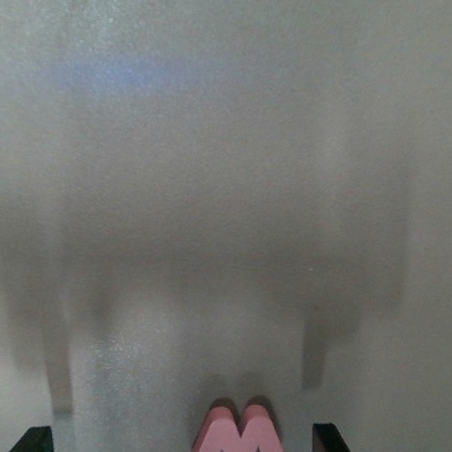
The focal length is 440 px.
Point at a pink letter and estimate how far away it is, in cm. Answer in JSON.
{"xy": [219, 434], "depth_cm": 16.5}
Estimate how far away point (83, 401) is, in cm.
16.3
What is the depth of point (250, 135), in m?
0.143
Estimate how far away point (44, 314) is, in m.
0.152
